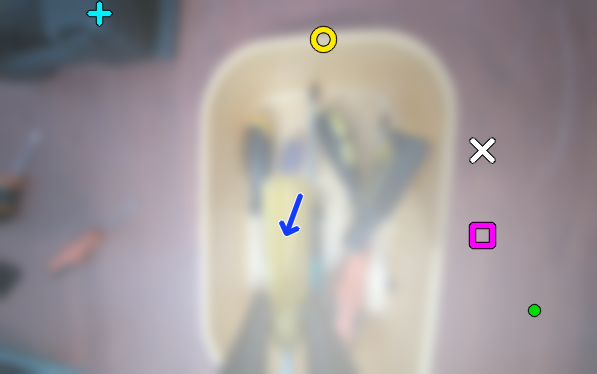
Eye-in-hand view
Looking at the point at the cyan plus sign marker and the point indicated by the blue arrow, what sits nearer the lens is the point indicated by the blue arrow.
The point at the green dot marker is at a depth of 177 mm.
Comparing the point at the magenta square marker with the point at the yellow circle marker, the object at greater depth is the point at the magenta square marker.
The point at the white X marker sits 175 mm from the camera.
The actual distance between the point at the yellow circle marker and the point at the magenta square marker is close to 200 mm.
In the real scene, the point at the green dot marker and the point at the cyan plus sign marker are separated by 435 mm, point to point.
